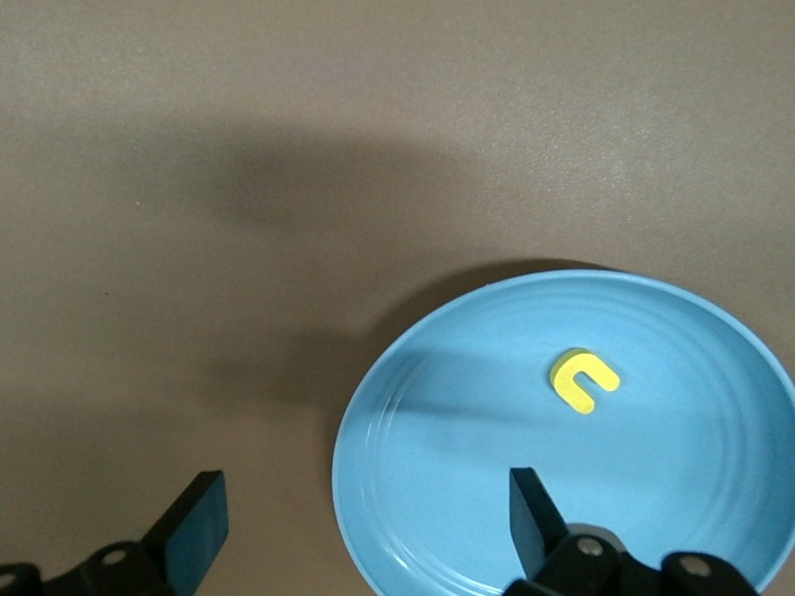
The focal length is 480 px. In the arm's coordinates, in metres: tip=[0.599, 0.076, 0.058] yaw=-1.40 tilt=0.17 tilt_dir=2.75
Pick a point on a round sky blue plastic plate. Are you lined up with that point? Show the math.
Round sky blue plastic plate: at (567, 435)
Where the gripper would land: (385, 406)
Offset right in the picture ≈ 0.081 m
Offset up in the picture ≈ -0.017 m
Picture right, in the arm's axes = (cos(yaw), sin(yaw)) = (cos(-1.40), sin(-1.40)) = (0.170, -0.985)
Picture up, in the arm's axes = (-sin(yaw), cos(yaw)) = (0.985, 0.170)
Move = offset right × picture right + offset up × picture up = 0.081 × (0.170, -0.985) + (-0.017) × (0.985, 0.170) = (-0.003, -0.083) m
Goal = tip + move = (0.599, 0.076) + (-0.003, -0.083) = (0.596, -0.007) m
Length of the move = √((-0.003)² + (-0.083)²) = 0.083 m
Lined up (within 0.02 m)? 0.083 ≥ 0.02, so no
